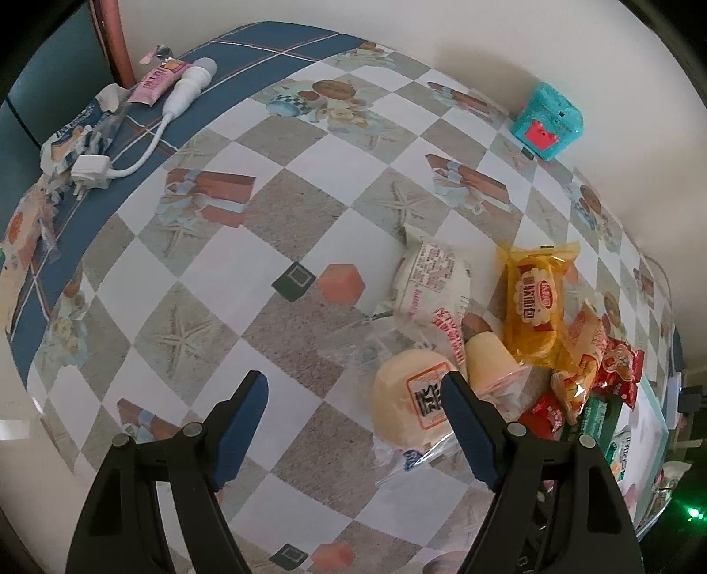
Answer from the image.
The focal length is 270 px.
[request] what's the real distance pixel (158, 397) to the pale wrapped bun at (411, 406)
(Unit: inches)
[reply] 6.4 in
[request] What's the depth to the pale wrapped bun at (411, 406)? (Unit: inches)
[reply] 4.8 in
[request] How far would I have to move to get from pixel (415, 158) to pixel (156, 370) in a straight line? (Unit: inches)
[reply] 10.8 in
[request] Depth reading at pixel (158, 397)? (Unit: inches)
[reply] 5.6 in
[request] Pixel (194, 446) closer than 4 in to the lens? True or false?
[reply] true
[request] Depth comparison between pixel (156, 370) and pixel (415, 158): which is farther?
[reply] pixel (415, 158)
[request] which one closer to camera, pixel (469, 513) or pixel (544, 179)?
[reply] pixel (469, 513)
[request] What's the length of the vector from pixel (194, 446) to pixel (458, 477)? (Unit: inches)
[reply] 7.0 in
